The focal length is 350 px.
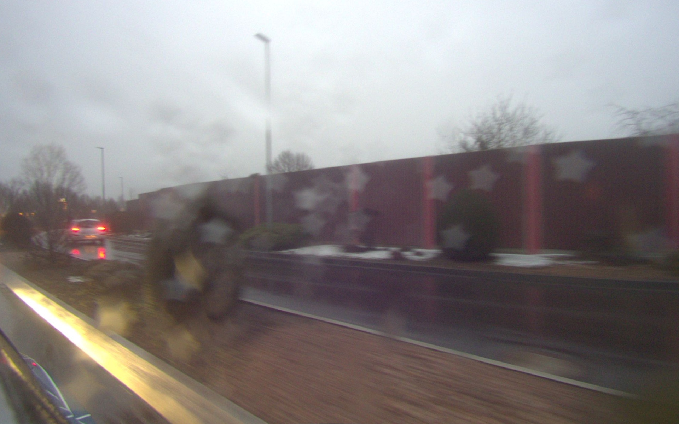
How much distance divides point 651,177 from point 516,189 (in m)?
2.90

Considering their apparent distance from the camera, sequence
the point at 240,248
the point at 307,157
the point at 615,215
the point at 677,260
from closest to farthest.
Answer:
1. the point at 240,248
2. the point at 677,260
3. the point at 615,215
4. the point at 307,157

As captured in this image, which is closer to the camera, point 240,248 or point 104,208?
point 240,248

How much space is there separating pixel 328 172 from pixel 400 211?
352 centimetres

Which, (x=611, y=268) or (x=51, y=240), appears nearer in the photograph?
(x=611, y=268)

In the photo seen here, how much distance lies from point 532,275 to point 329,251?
6.05m

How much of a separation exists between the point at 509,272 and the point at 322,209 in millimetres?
8121

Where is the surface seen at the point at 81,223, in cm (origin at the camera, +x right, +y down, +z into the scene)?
(-726, 35, 1015)

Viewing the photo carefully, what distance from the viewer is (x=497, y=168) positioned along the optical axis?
1013cm

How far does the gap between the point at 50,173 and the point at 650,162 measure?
1554cm

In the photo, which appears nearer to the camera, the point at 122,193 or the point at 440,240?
the point at 440,240

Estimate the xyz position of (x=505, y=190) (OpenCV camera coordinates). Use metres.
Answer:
(4.86, -0.55, 10.02)

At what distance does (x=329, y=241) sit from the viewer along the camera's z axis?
14243mm

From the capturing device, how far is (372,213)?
11254 millimetres

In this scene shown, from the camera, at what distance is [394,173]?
1216 centimetres

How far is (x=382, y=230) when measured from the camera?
40.9ft

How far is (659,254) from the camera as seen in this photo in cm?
792

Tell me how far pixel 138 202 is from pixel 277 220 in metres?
19.3

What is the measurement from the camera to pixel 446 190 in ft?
36.2

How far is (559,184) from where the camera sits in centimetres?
930

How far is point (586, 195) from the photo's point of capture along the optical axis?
9.06 meters

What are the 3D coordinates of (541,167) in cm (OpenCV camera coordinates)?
(558, -112, 948)

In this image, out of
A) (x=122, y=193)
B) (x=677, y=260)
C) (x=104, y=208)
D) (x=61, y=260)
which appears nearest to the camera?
(x=677, y=260)
